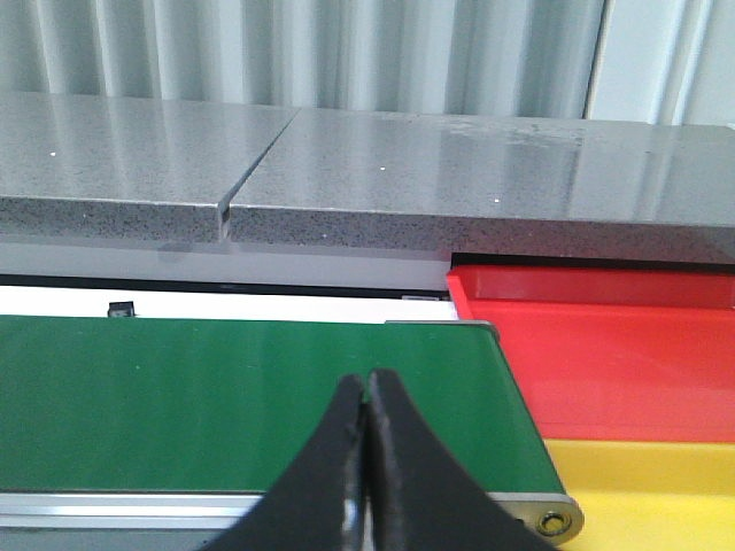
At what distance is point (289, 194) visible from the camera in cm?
56.9

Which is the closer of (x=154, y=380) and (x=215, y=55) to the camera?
(x=154, y=380)

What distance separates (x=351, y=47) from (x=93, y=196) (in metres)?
0.669

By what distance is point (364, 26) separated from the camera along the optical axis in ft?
3.404

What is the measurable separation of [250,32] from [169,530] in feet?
3.246

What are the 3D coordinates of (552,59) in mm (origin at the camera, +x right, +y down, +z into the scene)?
(360, -386, 1084)

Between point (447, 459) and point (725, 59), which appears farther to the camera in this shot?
point (725, 59)

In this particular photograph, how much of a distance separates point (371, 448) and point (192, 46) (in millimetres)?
1148

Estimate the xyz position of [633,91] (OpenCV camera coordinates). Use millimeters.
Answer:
(509, -323, 1077)

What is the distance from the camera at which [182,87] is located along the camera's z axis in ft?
3.649

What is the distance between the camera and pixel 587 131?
0.971m

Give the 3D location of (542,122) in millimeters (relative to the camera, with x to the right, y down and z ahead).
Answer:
(331, -259, 1052)

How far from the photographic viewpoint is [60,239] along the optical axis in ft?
1.821

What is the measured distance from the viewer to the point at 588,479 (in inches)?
13.63

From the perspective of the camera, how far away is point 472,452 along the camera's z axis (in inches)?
10.99

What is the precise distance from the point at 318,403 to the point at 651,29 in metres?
1.034

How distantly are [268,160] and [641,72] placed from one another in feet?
2.522

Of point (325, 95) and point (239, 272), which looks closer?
point (239, 272)

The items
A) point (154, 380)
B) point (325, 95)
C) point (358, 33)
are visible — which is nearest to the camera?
point (154, 380)

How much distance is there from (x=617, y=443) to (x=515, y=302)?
0.237m

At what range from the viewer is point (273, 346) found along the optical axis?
1.175 feet

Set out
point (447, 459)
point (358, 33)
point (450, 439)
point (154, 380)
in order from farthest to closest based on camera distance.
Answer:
point (358, 33), point (154, 380), point (450, 439), point (447, 459)

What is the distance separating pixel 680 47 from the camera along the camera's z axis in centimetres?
104.2
